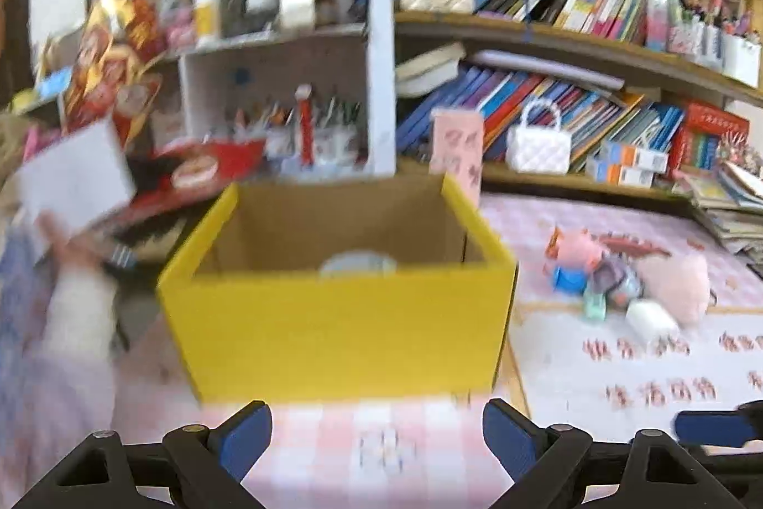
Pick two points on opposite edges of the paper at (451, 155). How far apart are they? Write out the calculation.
Physical size ≈ 7.5 cm
Edge pixels: (431, 155), (481, 157)
Size in pixels = √((481 − 431)² + (157 − 155)²) = 50 px
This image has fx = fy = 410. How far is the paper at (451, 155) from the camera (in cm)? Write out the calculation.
Depth = focal length × physical size / size in pixels = 410 × 7.5 / 50 = 61.5 cm
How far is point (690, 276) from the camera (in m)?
0.34
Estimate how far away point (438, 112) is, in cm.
55.6
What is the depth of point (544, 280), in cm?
46.1
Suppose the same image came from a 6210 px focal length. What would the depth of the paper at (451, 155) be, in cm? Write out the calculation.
Depth = focal length × physical size / size in pixels = 6210 × 7.5 / 50 = 931.5 cm
